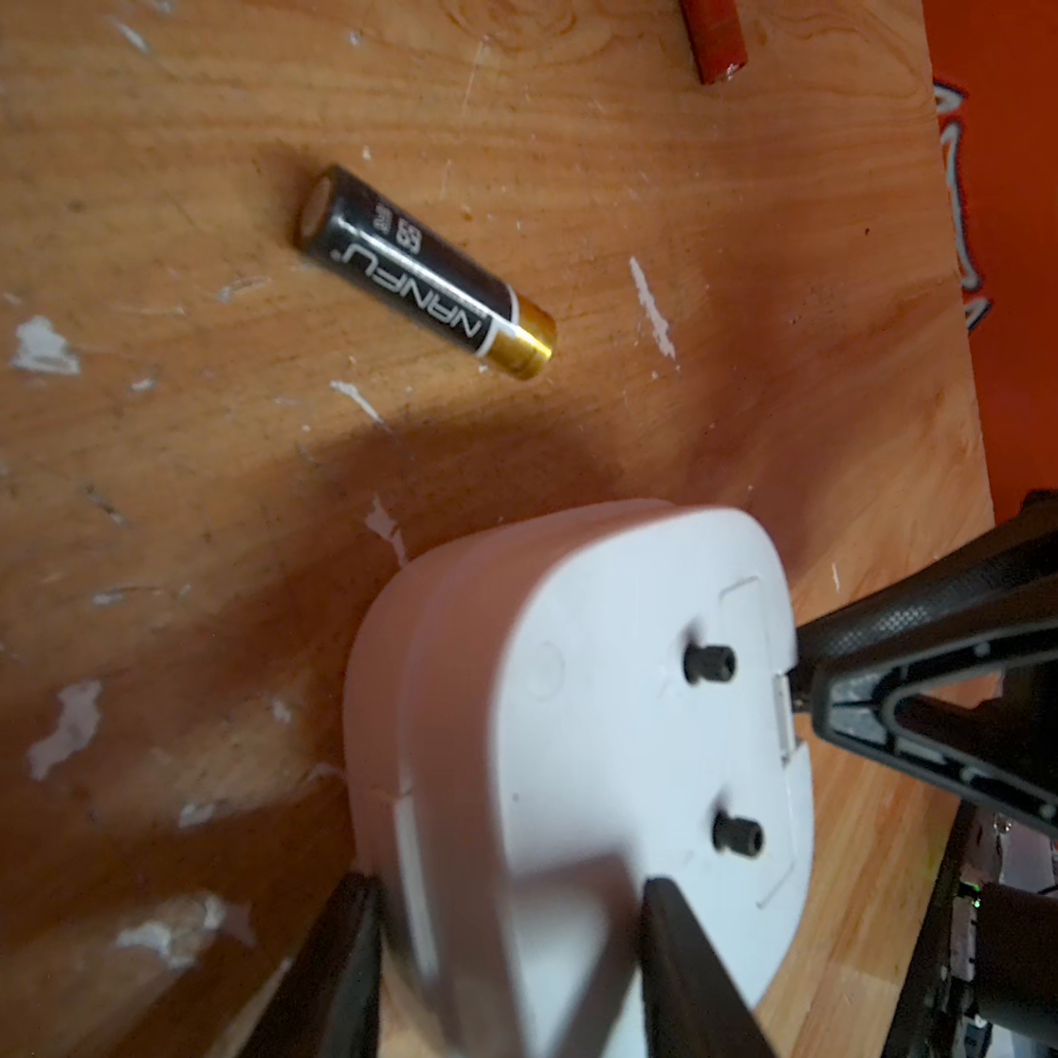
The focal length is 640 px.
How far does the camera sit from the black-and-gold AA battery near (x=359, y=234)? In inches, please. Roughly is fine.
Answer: 4in
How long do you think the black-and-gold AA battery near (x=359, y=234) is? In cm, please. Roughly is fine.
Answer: 5cm
